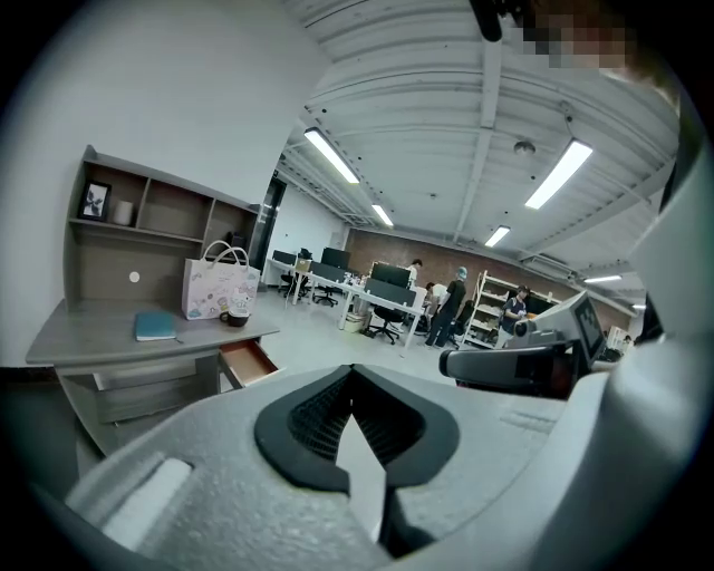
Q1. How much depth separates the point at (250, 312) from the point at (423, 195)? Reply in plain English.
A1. 2.16 meters behind.

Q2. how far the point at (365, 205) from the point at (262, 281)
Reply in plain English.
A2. About 3.30 meters, straight-line.

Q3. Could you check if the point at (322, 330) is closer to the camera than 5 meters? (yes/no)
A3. yes

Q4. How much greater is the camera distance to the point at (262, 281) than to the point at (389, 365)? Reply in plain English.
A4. My estimate is 1.72 meters.

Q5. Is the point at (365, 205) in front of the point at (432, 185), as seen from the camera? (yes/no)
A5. no

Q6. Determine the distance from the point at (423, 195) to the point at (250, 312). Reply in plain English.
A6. About 3.47 meters apart.

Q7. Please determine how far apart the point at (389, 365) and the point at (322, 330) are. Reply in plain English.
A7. Around 1.17 meters.

